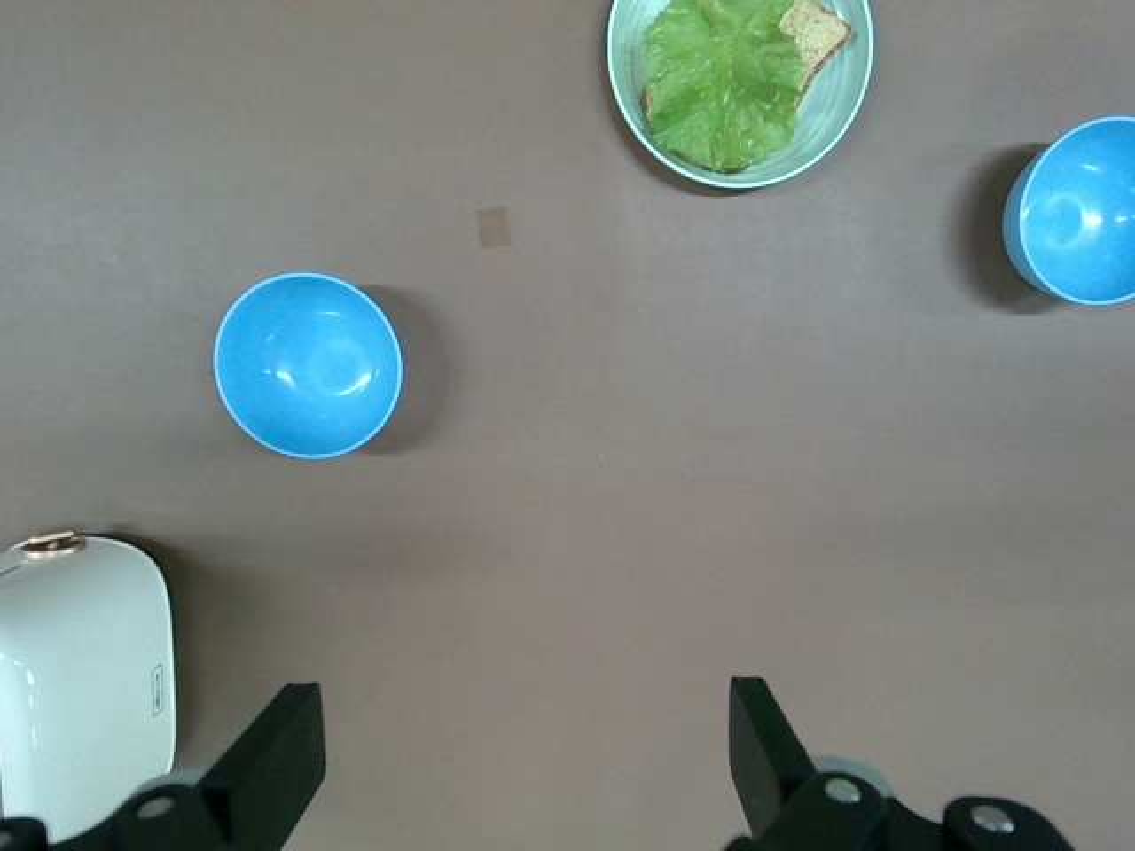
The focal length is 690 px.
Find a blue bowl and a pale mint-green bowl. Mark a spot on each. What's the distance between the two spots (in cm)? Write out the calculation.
Blue bowl: pixel (305, 353), depth ≈ 53.6 cm
Pale mint-green bowl: pixel (829, 107), depth ≈ 52.4 cm
Difference across the image ≈ 44.7 cm
Depth difference = 53.6 - 52.4 = 1.2 cm
Total distance = sqrt(difference across the image^2 + depth difference^2) = sqrt(44.7^2 + 1.2^2) = 44.7 cm
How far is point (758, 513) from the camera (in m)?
0.581
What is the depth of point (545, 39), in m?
0.516
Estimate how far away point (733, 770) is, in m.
0.147
